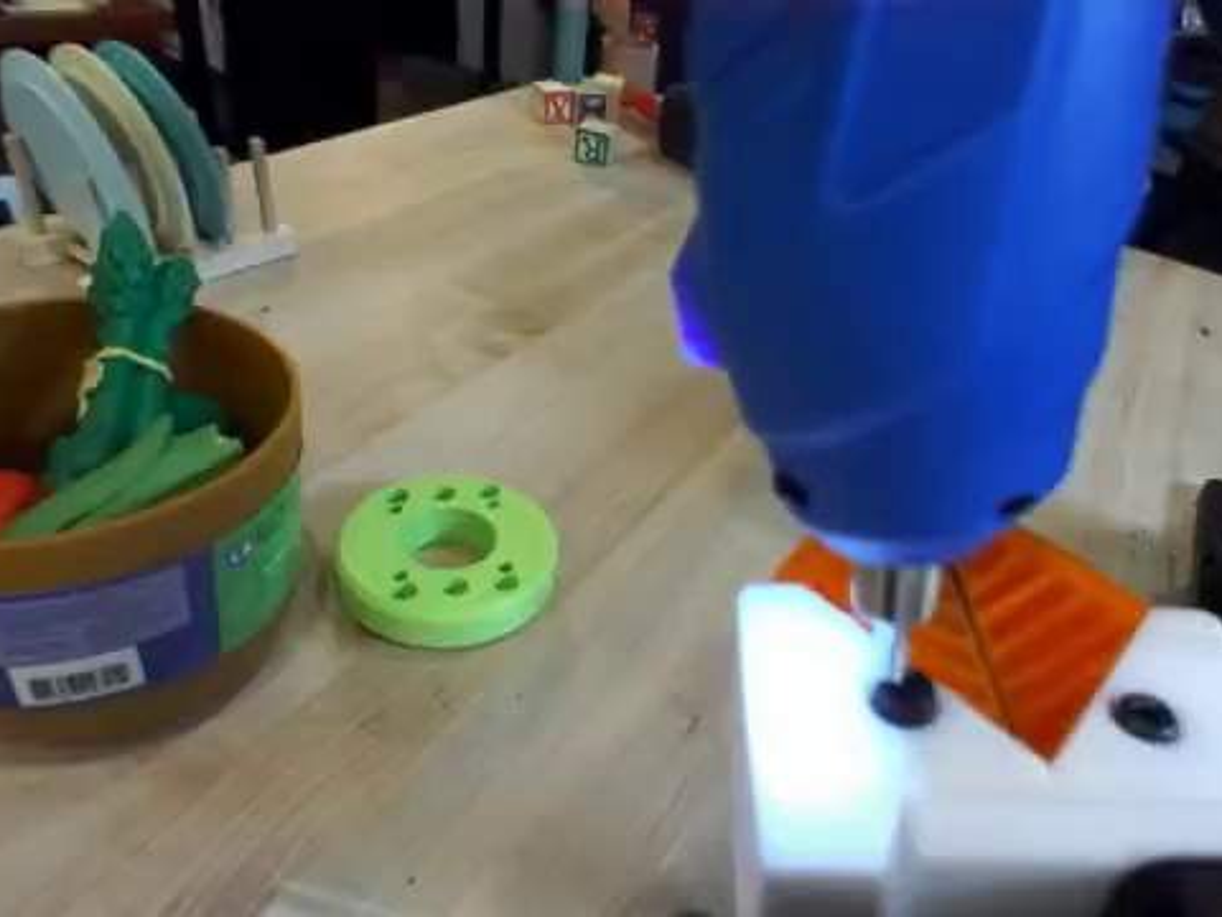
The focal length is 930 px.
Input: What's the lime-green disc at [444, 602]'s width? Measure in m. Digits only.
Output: 0.084
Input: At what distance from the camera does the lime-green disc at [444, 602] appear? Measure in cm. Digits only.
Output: 35.2
